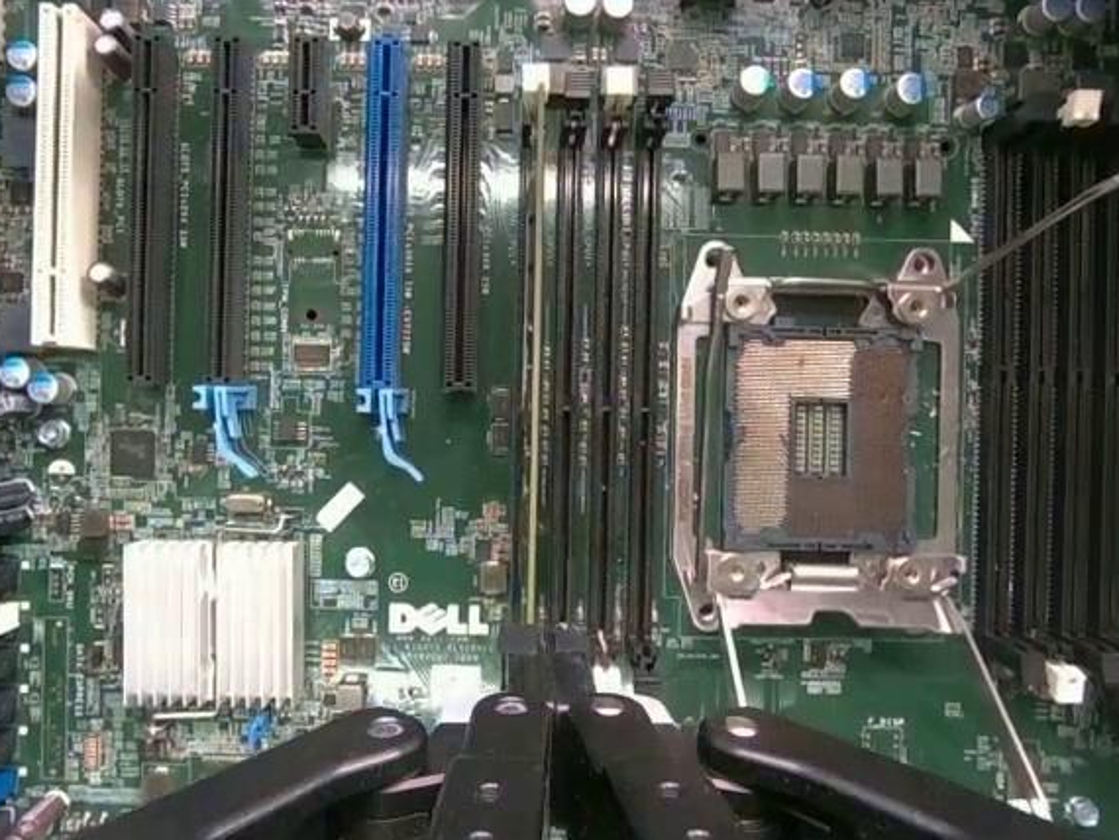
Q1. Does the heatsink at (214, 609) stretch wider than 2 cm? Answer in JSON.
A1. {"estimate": true}

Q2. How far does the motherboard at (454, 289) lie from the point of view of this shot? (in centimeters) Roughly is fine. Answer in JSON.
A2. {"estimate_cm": 20}

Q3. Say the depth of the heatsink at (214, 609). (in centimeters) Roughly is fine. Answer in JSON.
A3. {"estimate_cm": 20}

